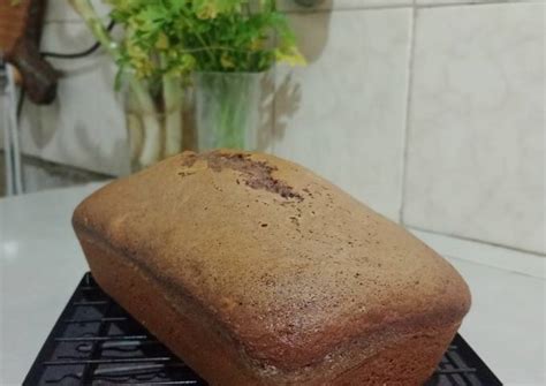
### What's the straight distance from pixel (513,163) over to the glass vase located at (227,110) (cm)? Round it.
29 centimeters

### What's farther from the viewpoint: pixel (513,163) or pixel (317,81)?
pixel (317,81)

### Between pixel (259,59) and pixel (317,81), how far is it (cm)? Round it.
8 centimeters

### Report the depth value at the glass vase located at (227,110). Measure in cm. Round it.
94 centimeters

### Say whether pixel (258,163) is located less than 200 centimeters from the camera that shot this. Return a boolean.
true

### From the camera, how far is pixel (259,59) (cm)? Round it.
93 centimeters

